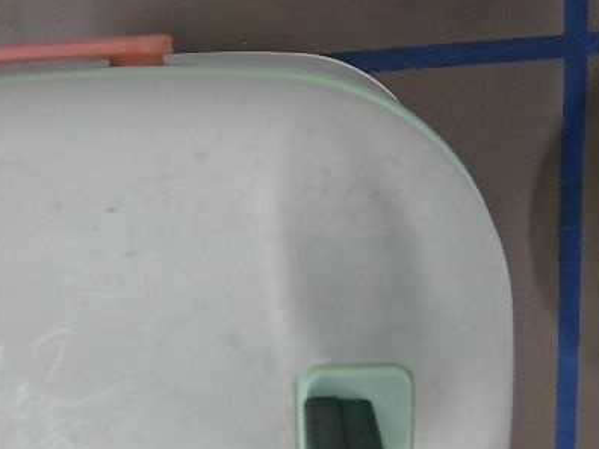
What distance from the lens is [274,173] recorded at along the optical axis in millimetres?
143

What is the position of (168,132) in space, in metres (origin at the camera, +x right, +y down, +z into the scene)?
(-0.027, -0.019, 0.144)

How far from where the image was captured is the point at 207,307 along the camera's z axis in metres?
0.15

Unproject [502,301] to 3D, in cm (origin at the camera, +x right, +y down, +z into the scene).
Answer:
(4.5, 1.7, 15.8)

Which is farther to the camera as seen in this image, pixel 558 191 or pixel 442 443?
pixel 558 191

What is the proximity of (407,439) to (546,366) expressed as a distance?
212 millimetres

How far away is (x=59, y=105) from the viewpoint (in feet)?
0.49

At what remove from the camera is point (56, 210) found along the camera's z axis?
146 mm

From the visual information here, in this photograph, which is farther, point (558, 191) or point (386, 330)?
point (558, 191)

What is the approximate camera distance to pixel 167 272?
147mm

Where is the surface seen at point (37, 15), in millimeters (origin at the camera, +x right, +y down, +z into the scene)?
(-116, -93, 306)

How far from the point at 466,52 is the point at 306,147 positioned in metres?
0.18

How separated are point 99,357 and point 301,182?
0.06 metres

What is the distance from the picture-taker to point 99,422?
0.513 feet

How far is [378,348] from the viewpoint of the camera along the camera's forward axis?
0.497 ft

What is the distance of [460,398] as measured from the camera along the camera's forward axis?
0.16 meters

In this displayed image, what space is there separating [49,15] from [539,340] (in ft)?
0.89

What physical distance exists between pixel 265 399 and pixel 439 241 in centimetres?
5.1

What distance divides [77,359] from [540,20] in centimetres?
23.8

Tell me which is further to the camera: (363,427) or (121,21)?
(121,21)

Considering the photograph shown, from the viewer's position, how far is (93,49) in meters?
0.18
